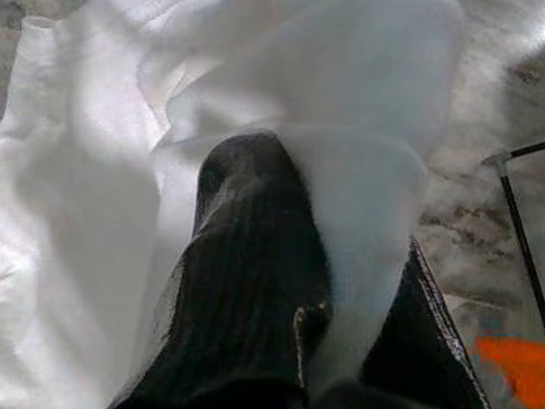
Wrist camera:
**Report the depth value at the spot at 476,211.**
1.184m.

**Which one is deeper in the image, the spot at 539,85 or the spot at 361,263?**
The spot at 539,85.

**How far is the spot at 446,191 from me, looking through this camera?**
1.148m.

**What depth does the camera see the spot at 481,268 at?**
1.154m.

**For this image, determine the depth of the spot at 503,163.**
1.207m.

